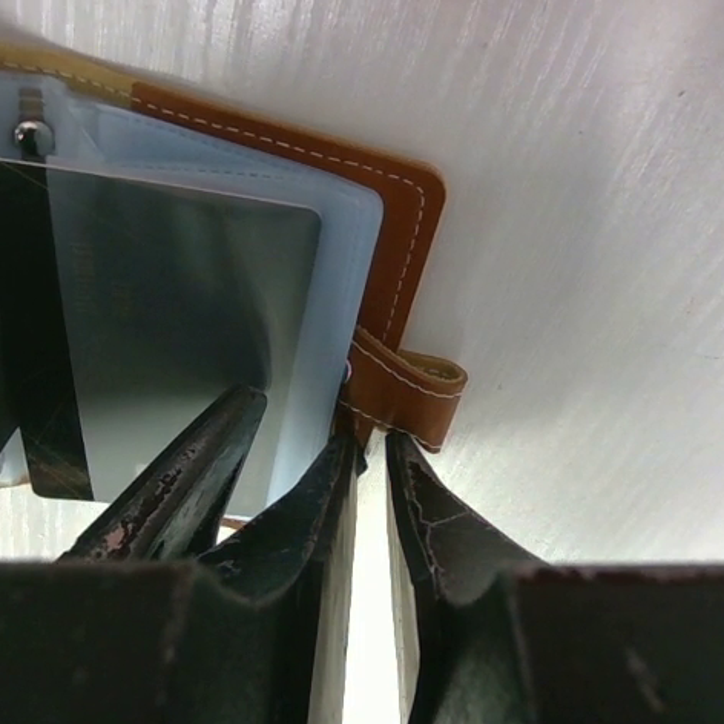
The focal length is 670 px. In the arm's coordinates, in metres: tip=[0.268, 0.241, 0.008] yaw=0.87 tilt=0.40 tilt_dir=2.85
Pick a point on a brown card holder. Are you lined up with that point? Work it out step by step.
Brown card holder: at (402, 391)
Spot straight below the gripper: (367, 445)
Gap right in the image ≈ 0.008 m
Gap up in the image ≈ 0.018 m
Image right, in the arm's axes = (cos(yaw), sin(yaw)) = (cos(0.87), sin(0.87)) = (0.645, 0.764)
Image up, in the arm's axes = (-sin(yaw), cos(yaw)) = (-0.764, 0.645)
Move = gap right * image right + gap up * image up = 0.008 * (0.645, 0.764) + 0.018 * (-0.764, 0.645) = (-0.009, 0.018) m
Goal = tip + move = (0.268, 0.241) + (-0.009, 0.018) = (0.259, 0.259) m
Length of the move = sqrt((-0.009)^2 + 0.018^2) = 0.02012 m
Lined up (within 0.02 m)? 0.02012 >= 0.02, so no
